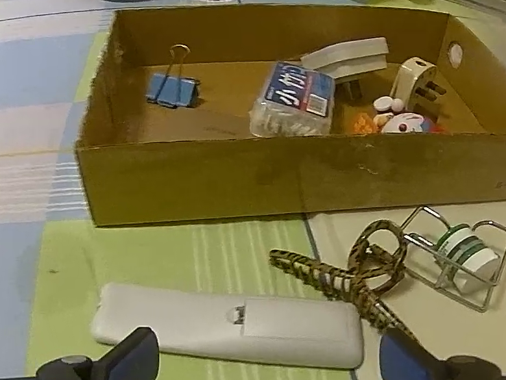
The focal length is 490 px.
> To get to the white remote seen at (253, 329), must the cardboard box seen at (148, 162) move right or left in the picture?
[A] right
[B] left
[A]
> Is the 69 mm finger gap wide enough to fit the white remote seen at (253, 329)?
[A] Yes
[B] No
[A]
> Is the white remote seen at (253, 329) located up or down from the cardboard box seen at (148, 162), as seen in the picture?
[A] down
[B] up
[A]
